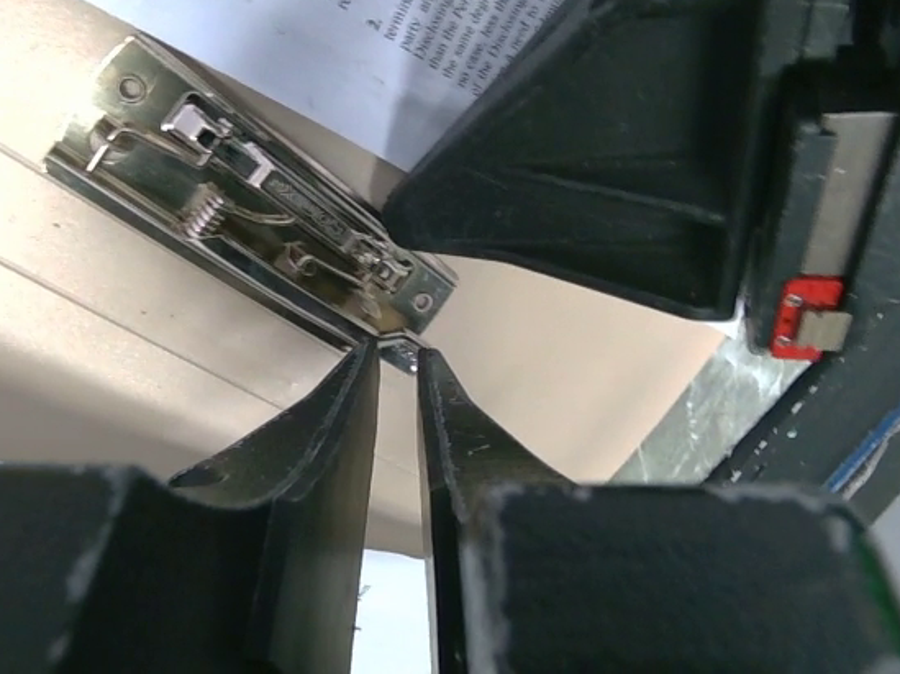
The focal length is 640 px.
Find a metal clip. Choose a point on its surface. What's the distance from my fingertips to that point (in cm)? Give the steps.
Where the fingertips would meet: pixel (395, 361), depth ≈ 14.9 cm
Metal clip: pixel (181, 164), depth ≈ 13.9 cm
Forward = object depth − fingertip depth = 13.9 − 14.9 = -1.0 cm
Right of the fingertips ≈ -4.6 cm
Down from the fingertips ≈ -4.4 cm
Straight-line distance = √(forward² + right² + down²) = √((-1.0)² + (-4.6)² + (-4.4)²) = 6.4 cm
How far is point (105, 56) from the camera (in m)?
0.127
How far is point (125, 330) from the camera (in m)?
0.147
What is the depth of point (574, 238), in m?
0.138
